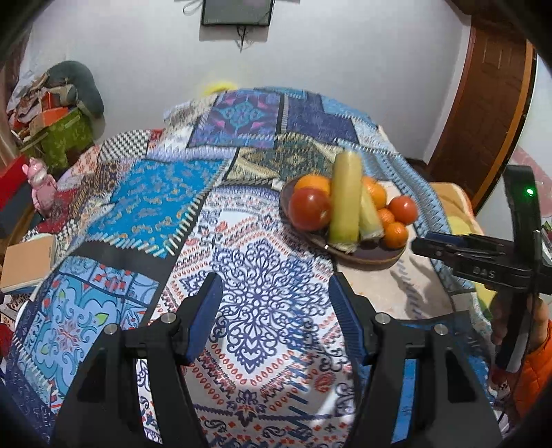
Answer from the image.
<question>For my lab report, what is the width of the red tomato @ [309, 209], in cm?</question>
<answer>4.5 cm.</answer>
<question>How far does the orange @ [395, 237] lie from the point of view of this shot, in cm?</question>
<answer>24.3 cm.</answer>
